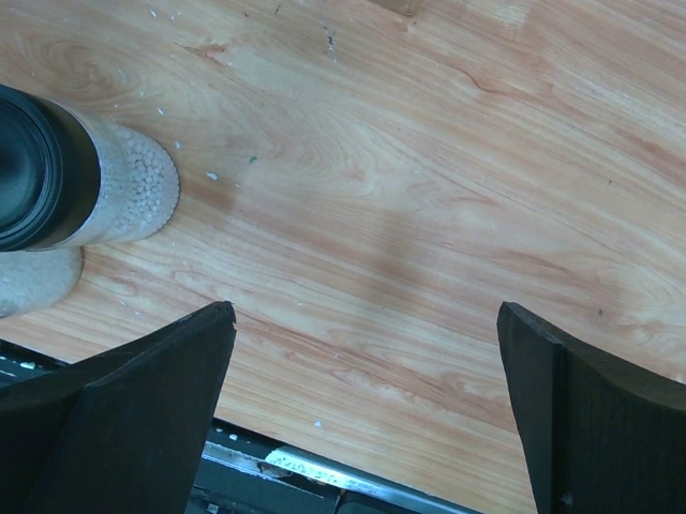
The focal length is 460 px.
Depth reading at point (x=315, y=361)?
approx. 0.286 meters
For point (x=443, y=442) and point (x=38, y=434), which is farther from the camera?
point (x=443, y=442)
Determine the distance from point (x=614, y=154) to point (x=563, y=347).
approx. 0.225 meters
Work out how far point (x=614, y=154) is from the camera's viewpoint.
approx. 0.269 meters
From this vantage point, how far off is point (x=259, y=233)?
approx. 0.279 meters
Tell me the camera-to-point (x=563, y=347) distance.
approx. 0.097 meters
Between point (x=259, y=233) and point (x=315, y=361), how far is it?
approx. 0.085 meters
